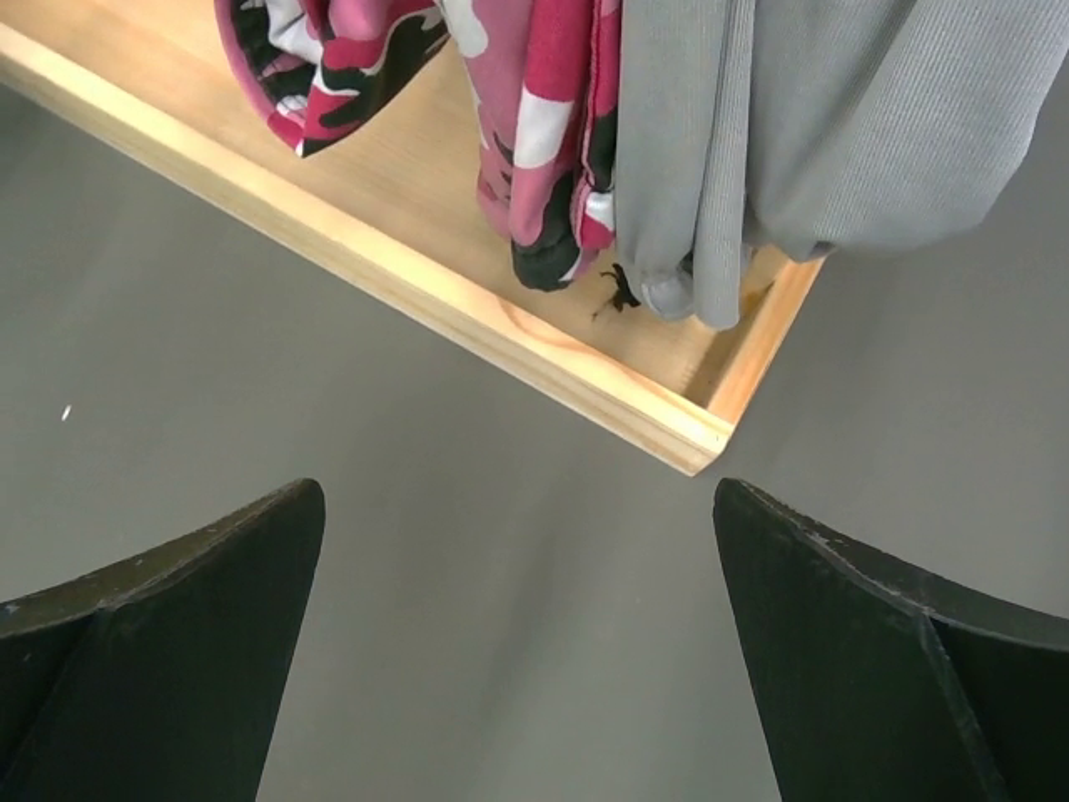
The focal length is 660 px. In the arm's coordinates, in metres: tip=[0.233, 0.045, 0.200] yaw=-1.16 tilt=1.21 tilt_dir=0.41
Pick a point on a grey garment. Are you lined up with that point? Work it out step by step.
Grey garment: pixel (807, 126)
Spot straight below the gripper: (517, 573)
Offset right in the image ≈ 0.069 m
Offset up in the image ≈ 0.085 m
Image right, in the arm's axes = (cos(yaw), sin(yaw)) = (cos(-1.16), sin(-1.16)) = (0.399, -0.917)
Image up, in the arm's axes = (-sin(yaw), cos(yaw)) = (0.917, 0.399)
Move = offset right × image right + offset up × image up = 0.069 × (0.399, -0.917) + 0.085 × (0.917, 0.399) = (0.105, -0.029) m
New position = tip + move = (0.233, 0.045) + (0.105, -0.029) = (0.338, 0.016) m
Length of the move = √(0.105² + (-0.029)²) = 0.109 m
Lined up (within 0.02 m)? 0.109 ≥ 0.02, so no
